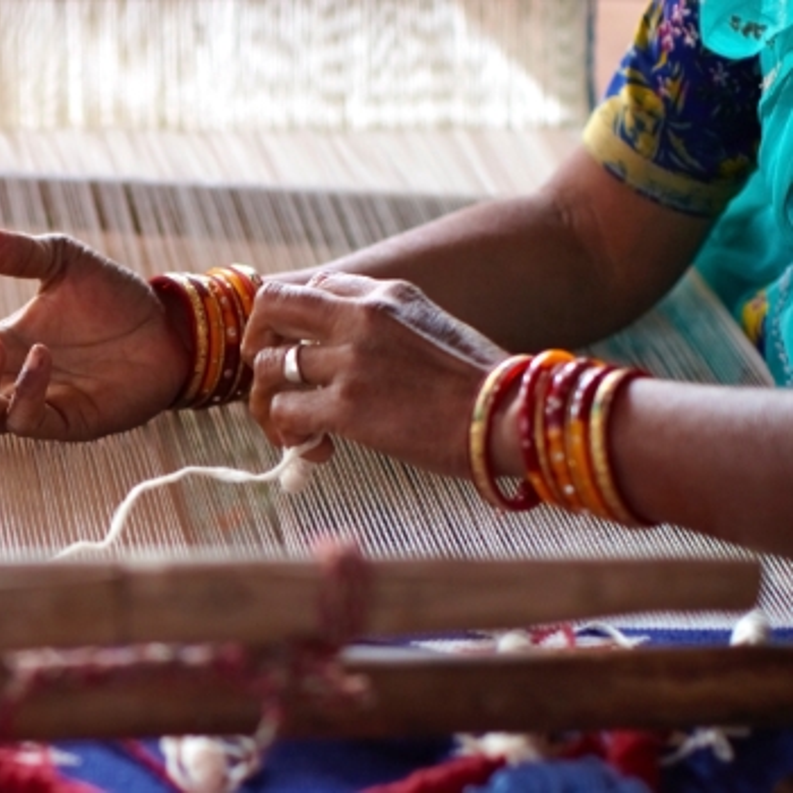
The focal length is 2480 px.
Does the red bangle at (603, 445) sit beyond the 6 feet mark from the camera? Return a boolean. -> False
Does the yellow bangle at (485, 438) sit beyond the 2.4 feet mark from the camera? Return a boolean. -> True
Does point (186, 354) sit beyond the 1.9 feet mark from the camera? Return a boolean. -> True
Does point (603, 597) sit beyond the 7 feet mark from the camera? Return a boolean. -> False
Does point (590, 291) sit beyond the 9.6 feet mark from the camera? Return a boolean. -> False
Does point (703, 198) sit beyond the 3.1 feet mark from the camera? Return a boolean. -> True
